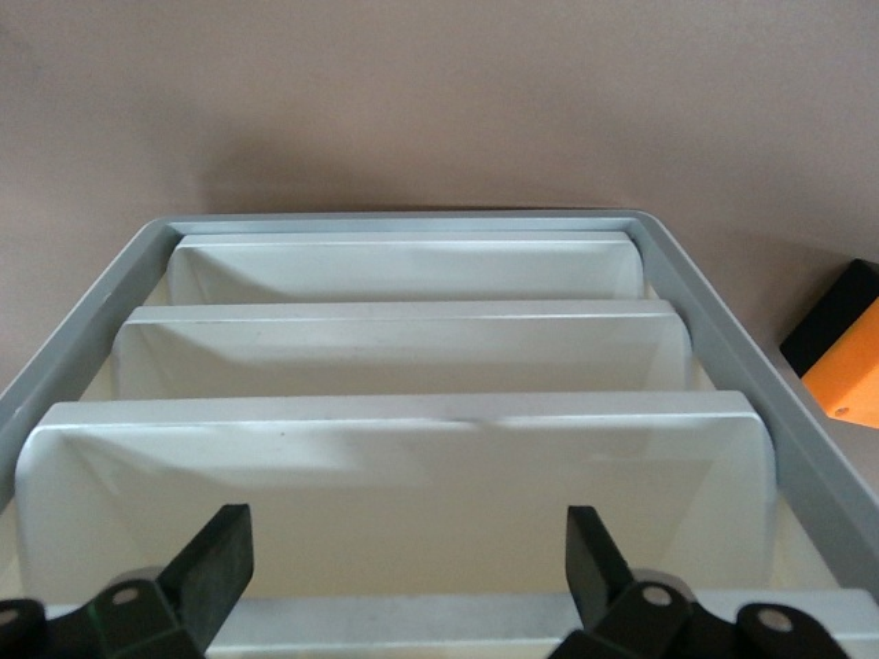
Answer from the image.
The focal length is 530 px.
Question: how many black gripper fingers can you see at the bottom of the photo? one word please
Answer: two

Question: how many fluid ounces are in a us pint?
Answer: there are 16 us fluid ounces in a us pint.

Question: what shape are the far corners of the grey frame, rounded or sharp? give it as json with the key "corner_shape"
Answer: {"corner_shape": "rounded"}

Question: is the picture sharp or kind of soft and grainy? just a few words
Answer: a bit soft and grainy

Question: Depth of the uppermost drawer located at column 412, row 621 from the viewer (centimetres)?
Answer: 13.6 cm

